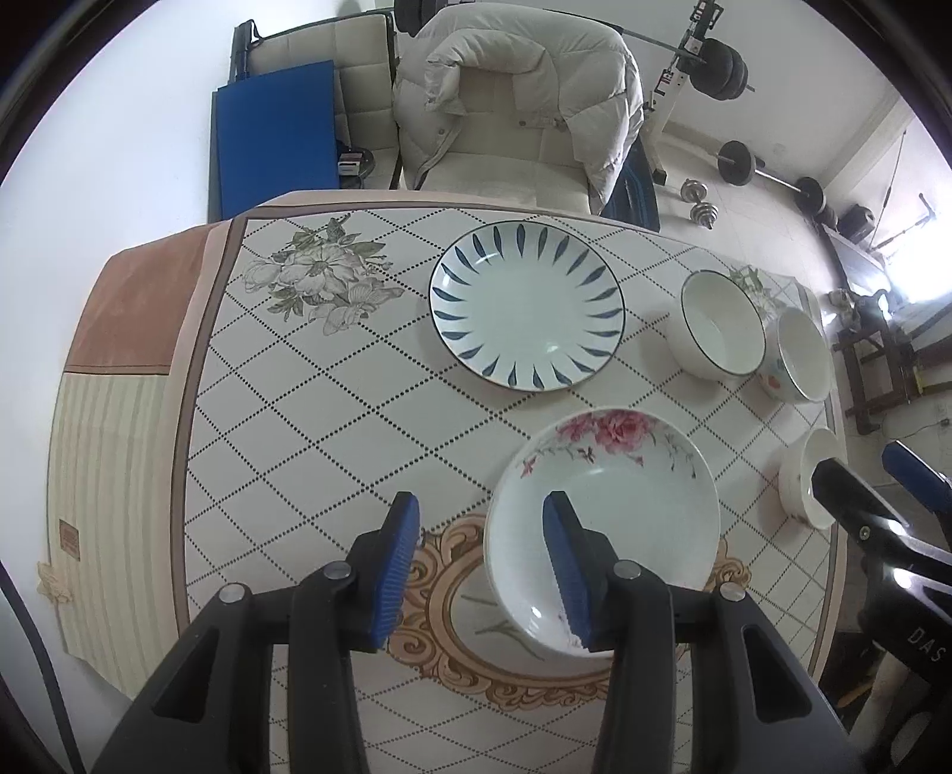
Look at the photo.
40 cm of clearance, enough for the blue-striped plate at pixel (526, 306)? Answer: yes
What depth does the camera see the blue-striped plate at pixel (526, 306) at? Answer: 33.3 cm
